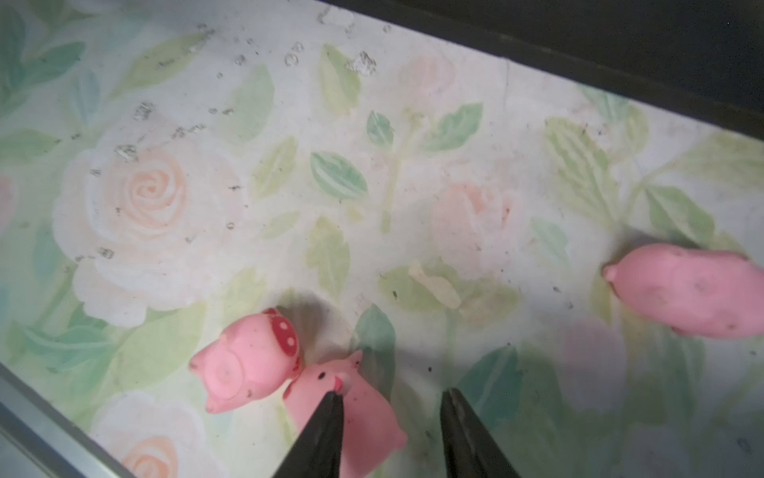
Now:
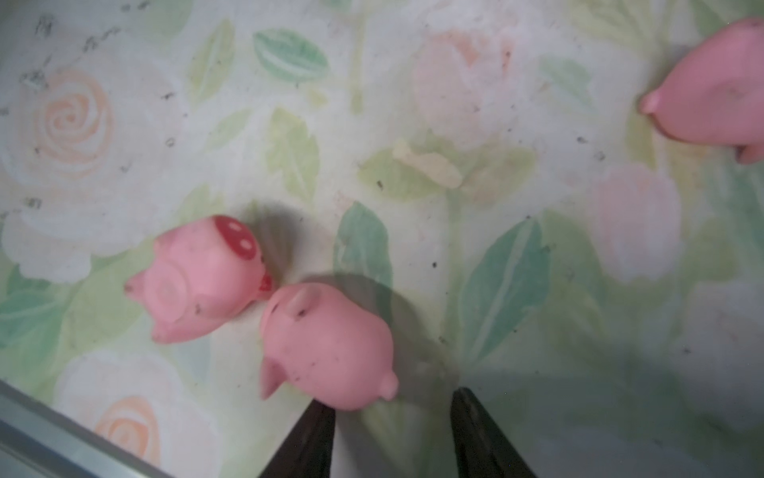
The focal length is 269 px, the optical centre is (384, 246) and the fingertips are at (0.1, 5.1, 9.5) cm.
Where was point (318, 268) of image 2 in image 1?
[336, 352]
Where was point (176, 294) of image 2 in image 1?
[231, 376]
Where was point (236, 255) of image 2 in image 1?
[285, 353]
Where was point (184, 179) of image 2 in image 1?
[237, 258]
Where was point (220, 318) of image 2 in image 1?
[261, 398]
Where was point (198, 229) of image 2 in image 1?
[258, 330]
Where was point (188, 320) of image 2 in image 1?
[238, 398]
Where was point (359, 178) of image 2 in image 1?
[378, 285]
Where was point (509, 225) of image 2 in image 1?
[493, 347]
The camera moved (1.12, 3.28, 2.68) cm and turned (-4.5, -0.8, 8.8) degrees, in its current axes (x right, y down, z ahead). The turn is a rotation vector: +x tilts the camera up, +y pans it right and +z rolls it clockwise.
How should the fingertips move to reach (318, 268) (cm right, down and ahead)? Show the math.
In image 1: (336, 352)
Lens distortion: small, but non-square pixels can throw off triangulation
Depth by eye ≈ 10.5 cm
Right of the camera = (x - centre x) * depth / focal length = (318 - 384) * 10.5 / 269 = -2.6 cm
Down from the camera = (y - centre y) * depth / focal length = (268 - 246) * 10.5 / 269 = 0.9 cm
From the fingertips = (right, down, depth) - fingertips = (-2.6, 0.9, 10.5) - (0.1, 5.1, 9.5) = (-2.7, -4.2, 1.0) cm
Between the fingers? no
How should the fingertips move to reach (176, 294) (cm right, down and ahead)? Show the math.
In image 1: (231, 376)
Lens distortion: small
Without the rotation = (231, 376) rotated by (4.5, 0.8, -8.8) degrees = (260, 370)
Parallax in x = 260 - 176 = 84 px
Pixels from centre = 260 - 384 = -124 px
Depth = (focal length * move right - pixels from centre * move ahead) / parallax = (269 * 1.12 - (-124) * 2.68) / 84 = (301.28 - (-332.32)) / 84 = 633.6 / 84 = 7.5 cm
Right of the camera ≈ -5.9 cm
Down from the camera ≈ 1.2 cm
From the fingertips = (right, down, depth) - fingertips = (-5.9, 1.2, 7.5) - (0.1, 5.1, 9.5) = (-6.0, -3.9, -2.0) cm
Between the fingers? no
